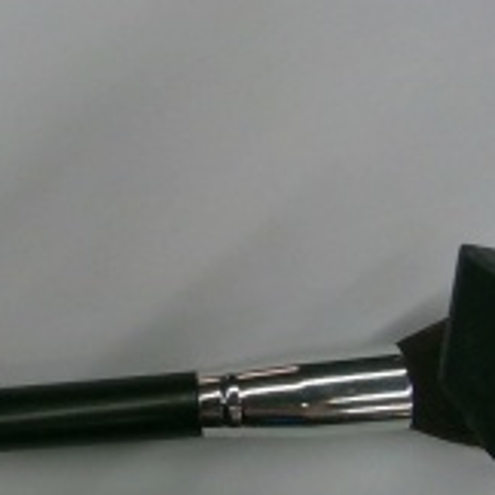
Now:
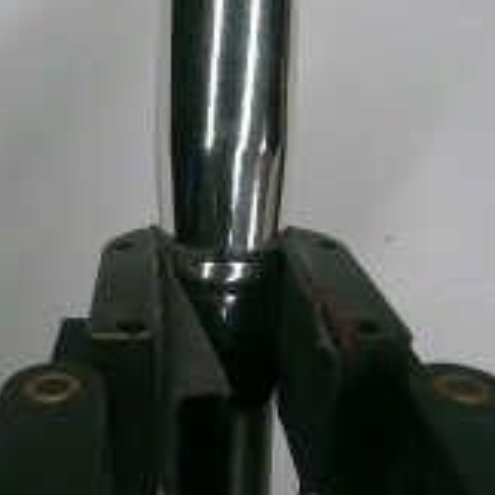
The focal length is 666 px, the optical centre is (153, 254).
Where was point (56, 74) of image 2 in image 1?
[435, 70]
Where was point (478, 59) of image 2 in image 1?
out of view
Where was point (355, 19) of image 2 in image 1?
out of view
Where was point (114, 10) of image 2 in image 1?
out of view
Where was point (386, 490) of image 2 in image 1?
on the gripper
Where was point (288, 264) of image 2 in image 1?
on the gripper
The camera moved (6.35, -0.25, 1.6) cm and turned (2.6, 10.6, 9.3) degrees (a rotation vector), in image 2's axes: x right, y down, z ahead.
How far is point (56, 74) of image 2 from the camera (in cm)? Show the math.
Match in image 1: (435, 70)
Lens distortion: small
With the camera's turn undone = (435, 70) rotated by (-2.6, -10.6, -9.3) degrees = (269, 80)
Parallax in x = 269 - 56 = 213 px
Pixels from centre = 269 - 153 = 116 px
Depth = (focal length * move right - pixels from centre * move ahead) / parallax = (666 * 6.35 - 116 * 1.6) / 213 = (4229.1 - 185.6) / 213 = 4043.5 / 213 = 19.0 cm
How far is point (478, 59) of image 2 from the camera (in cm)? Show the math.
Match in image 1: out of view, so can't triangulate
Depth ≈ 19.8 cm
